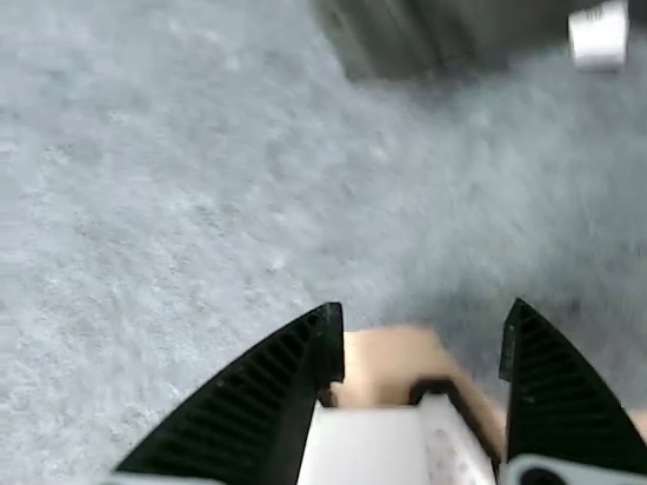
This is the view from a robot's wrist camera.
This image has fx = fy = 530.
[INFO] the tag measured width: 0.7 inches.
[INFO] the tag depth from viewpoint: 6.2 inches.
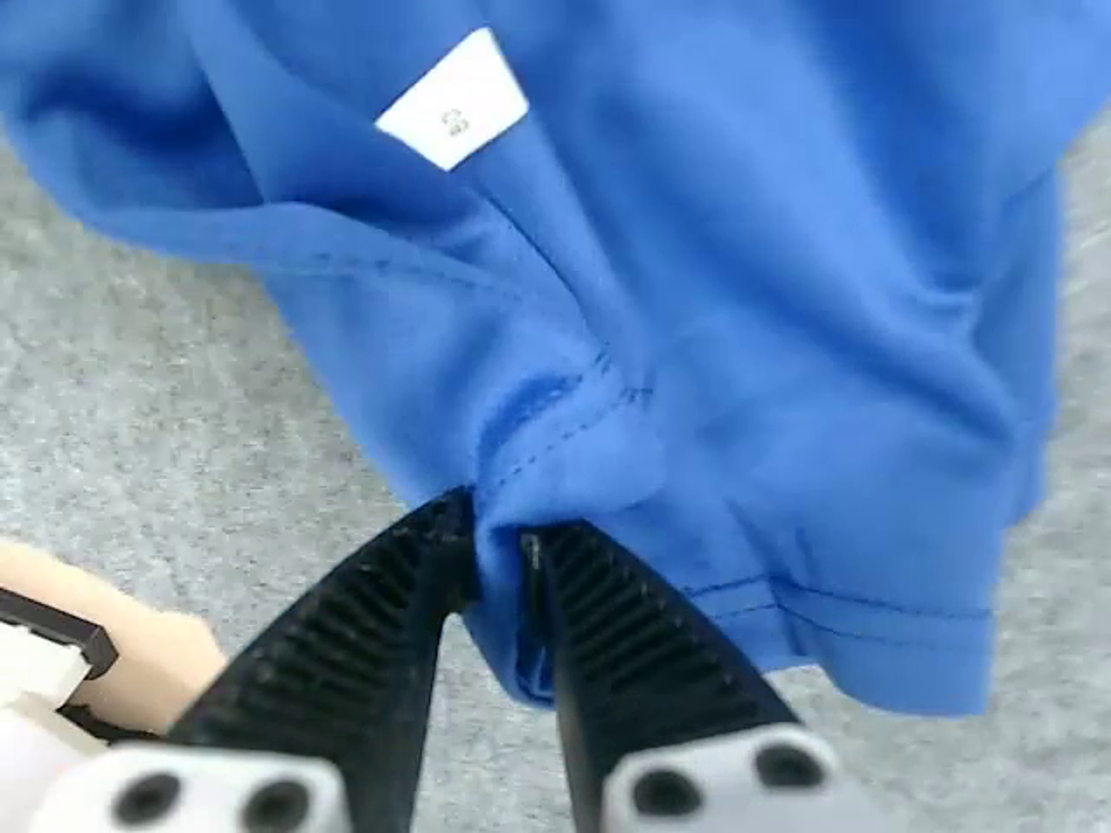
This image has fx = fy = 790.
[INFO] the small white sewn-in tag measured width: 0.6 inches.
[INFO] the small white sewn-in tag depth from viewpoint: 5.0 inches.
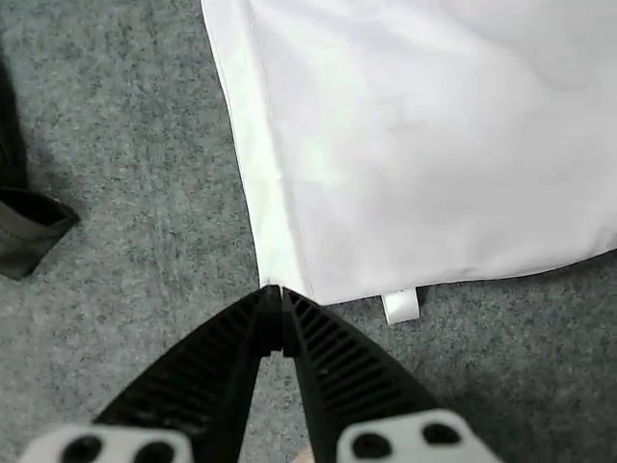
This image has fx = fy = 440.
[INFO] the small white tag measured width: 0.6 inches.
[INFO] the small white tag depth from viewpoint: 7.4 inches.
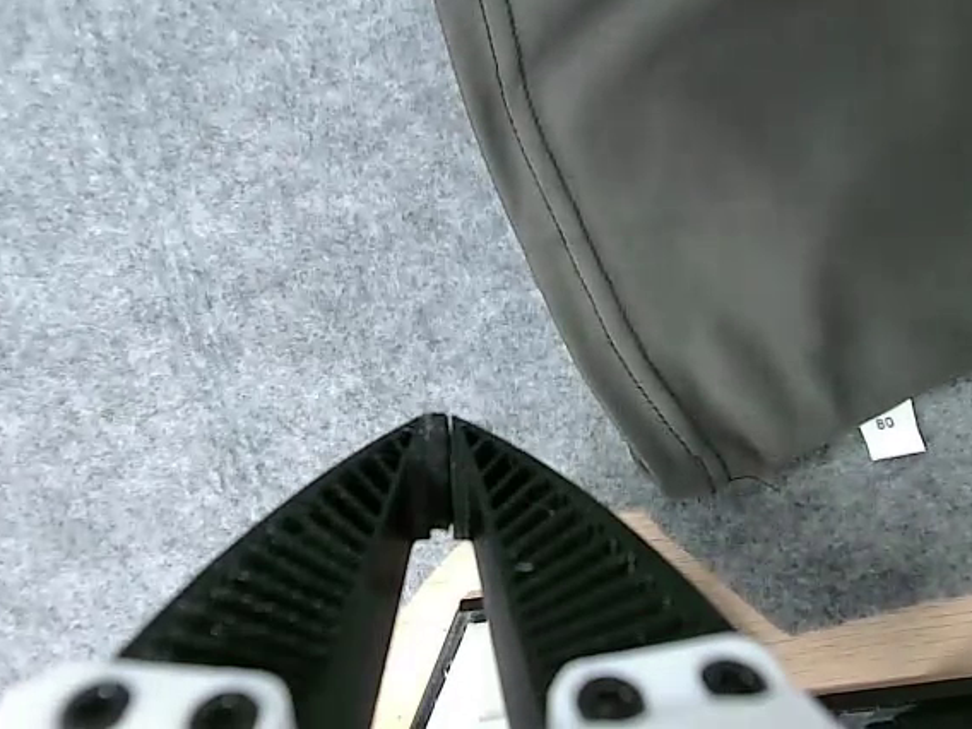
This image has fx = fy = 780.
[INFO] the small white tag depth from viewpoint: 8.9 inches.
